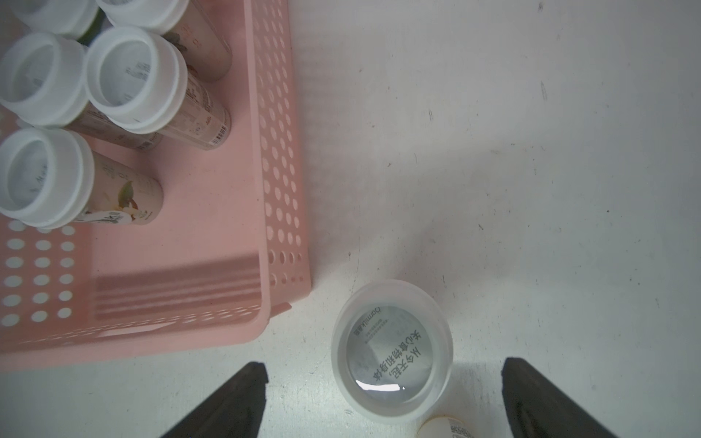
<question>What is the depth gap between the gripper fingertips and the lid seen at 393,339, along the approach direction only, in centimetres?</question>
<answer>3.4 centimetres.</answer>
<question>What is the depth gap between the gripper fingertips and the salmon-pink basket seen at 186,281, along the approach direction only, in centimetres?</question>
<answer>12.6 centimetres.</answer>
<question>Sideways adjustment for the lid seen at 393,339, in centimetres?</question>
<answer>Right 0.9 centimetres.</answer>
